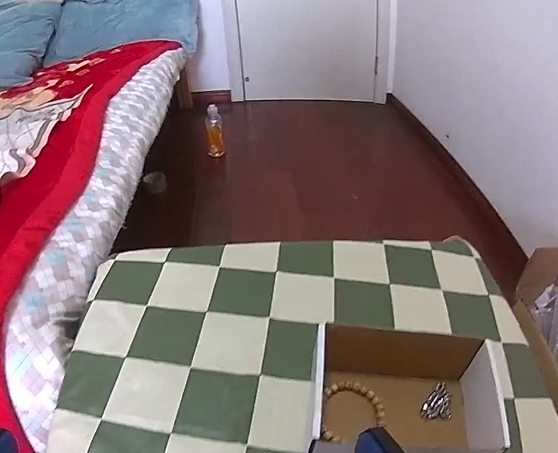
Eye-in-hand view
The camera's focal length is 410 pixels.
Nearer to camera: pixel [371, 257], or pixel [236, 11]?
pixel [371, 257]
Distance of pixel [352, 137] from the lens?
2.03m
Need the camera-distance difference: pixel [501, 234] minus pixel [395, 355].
0.98m
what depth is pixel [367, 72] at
2.37m
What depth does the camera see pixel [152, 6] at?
1.77m
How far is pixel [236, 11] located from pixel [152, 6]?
0.50m
